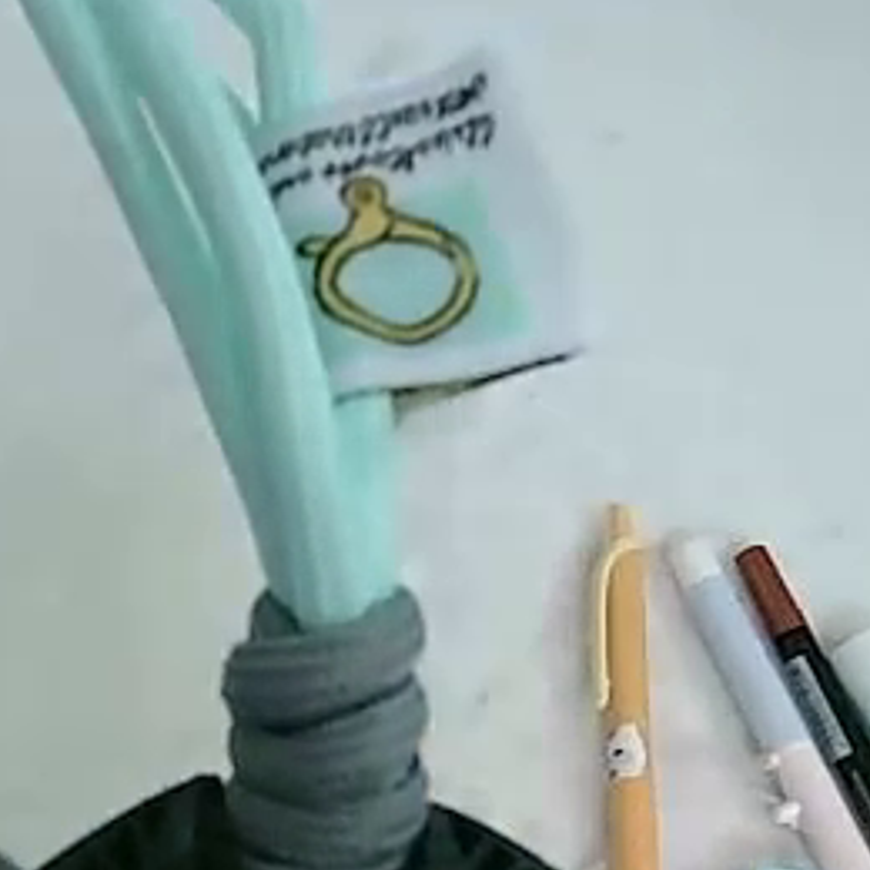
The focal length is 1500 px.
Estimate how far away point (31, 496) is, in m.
0.390
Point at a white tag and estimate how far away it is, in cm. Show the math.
Position in the image: (413, 195)
Endpoints: (376, 91), (474, 379)
Apparent span = sqrt((474 - 376)^2 + (379 - 91)^2) = 304 px
Real span ≈ 2.6 cm
Depth = focal length * real span / apparent span = 1500 * 2.6 / 304 = 12.8 cm
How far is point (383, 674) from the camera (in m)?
0.123
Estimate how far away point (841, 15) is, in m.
0.482
